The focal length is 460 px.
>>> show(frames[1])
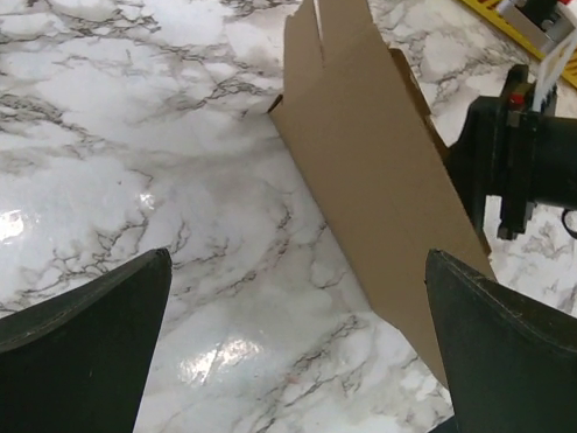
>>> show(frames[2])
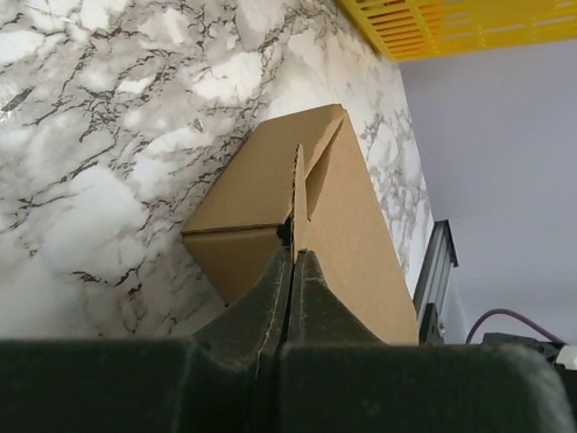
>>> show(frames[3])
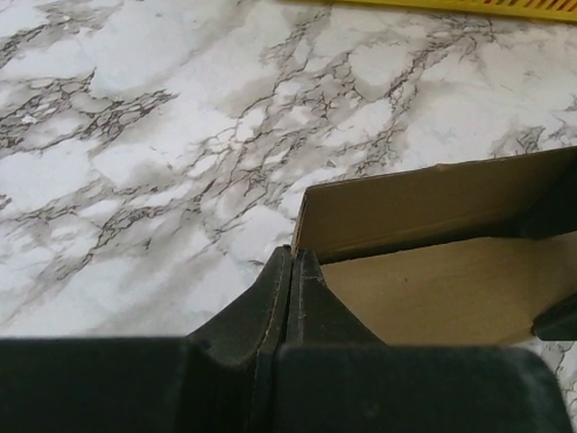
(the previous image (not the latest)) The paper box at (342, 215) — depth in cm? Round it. 21
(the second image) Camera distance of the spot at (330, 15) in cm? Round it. 40
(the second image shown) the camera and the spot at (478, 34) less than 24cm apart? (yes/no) No.
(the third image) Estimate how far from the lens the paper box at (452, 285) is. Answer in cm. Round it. 19
